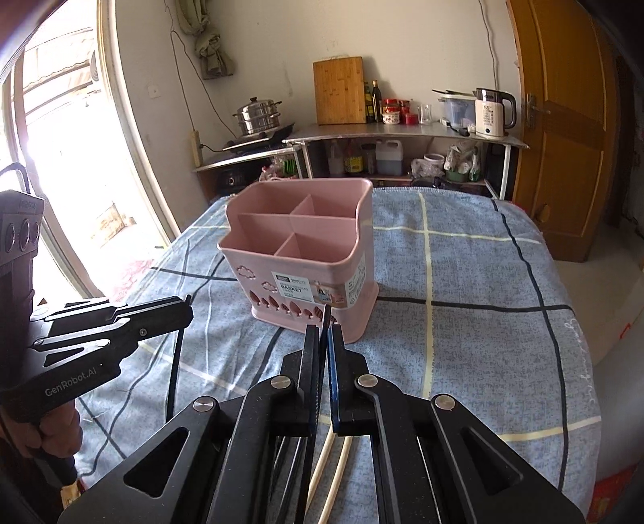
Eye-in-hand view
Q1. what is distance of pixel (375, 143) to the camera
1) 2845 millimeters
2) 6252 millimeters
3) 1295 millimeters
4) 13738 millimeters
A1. 3

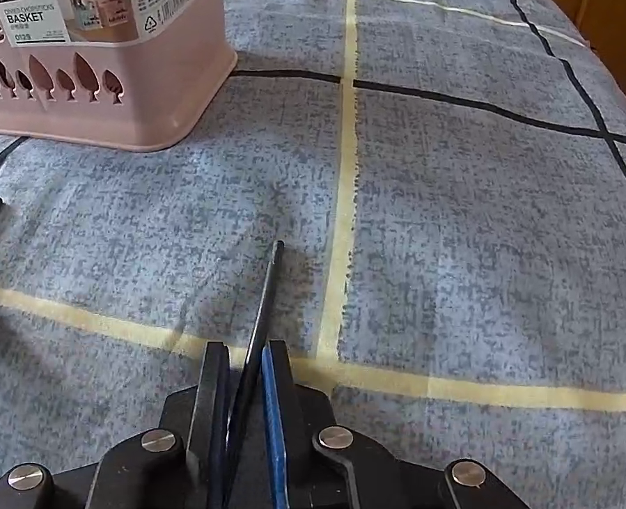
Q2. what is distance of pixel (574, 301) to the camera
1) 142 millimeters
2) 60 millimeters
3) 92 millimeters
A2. 1

